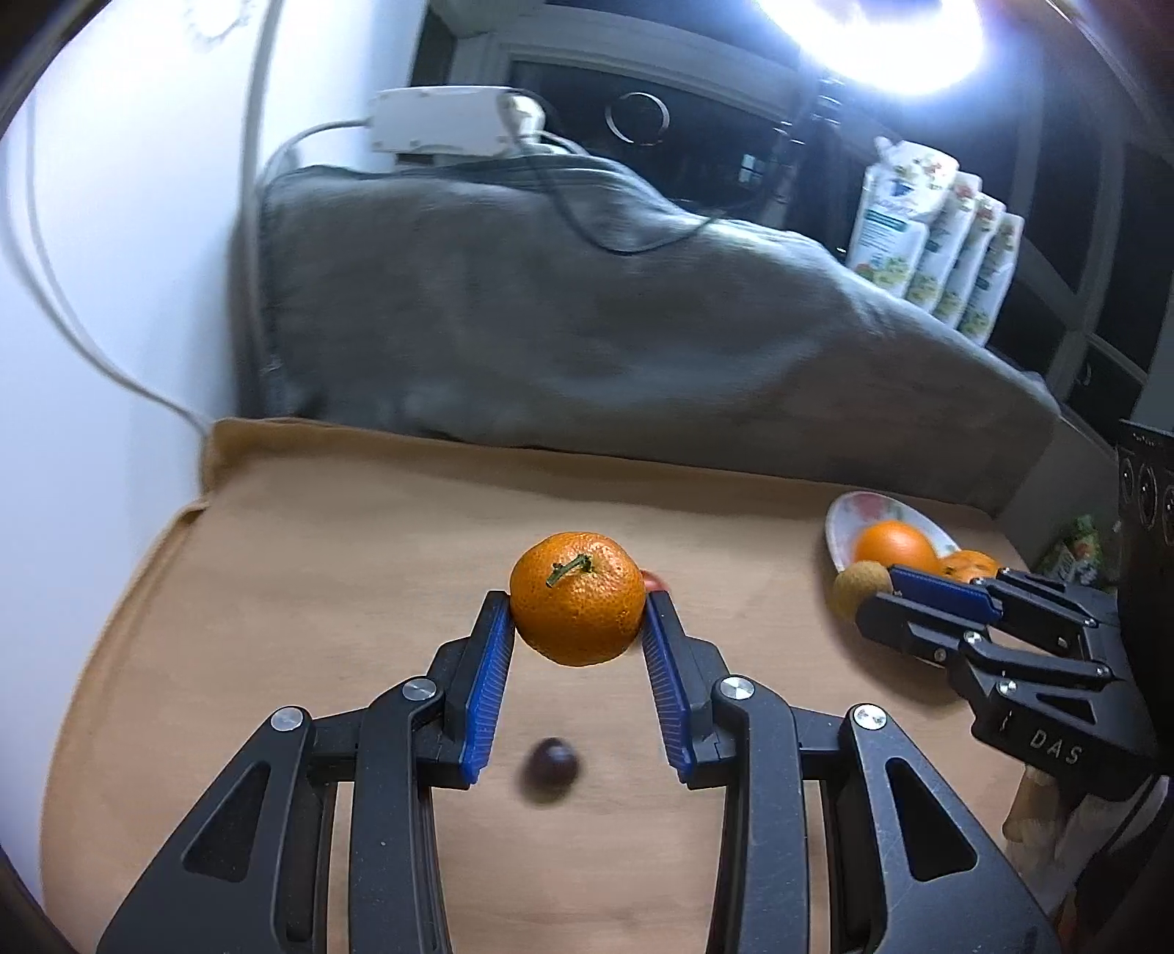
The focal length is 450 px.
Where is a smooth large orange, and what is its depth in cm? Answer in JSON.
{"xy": [577, 591], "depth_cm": 10.6}
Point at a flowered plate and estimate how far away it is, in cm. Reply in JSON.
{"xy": [853, 511], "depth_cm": 32.1}
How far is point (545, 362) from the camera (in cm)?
27.1
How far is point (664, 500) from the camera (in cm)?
32.0
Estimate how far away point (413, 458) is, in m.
0.296
